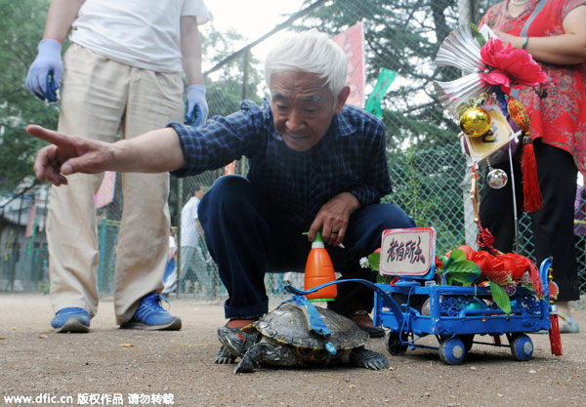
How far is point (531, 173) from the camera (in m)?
2.006
